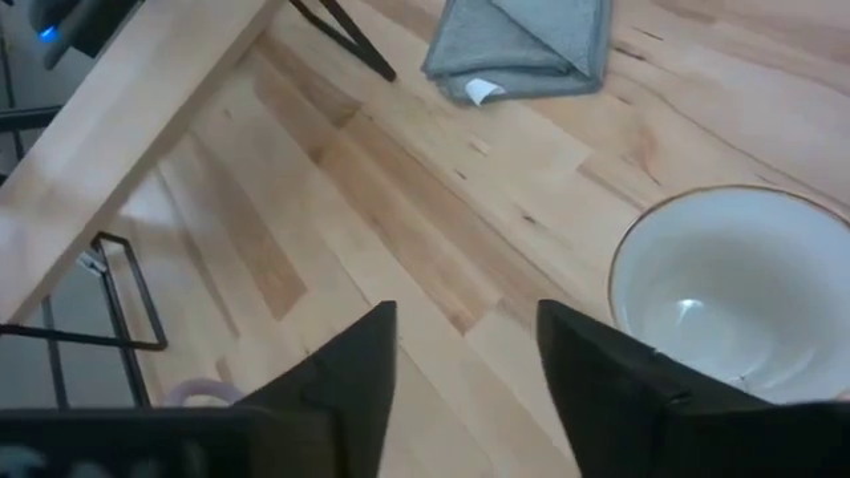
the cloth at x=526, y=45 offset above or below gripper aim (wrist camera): 83 mm up.
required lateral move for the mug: Right.
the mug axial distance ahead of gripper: 113 mm.
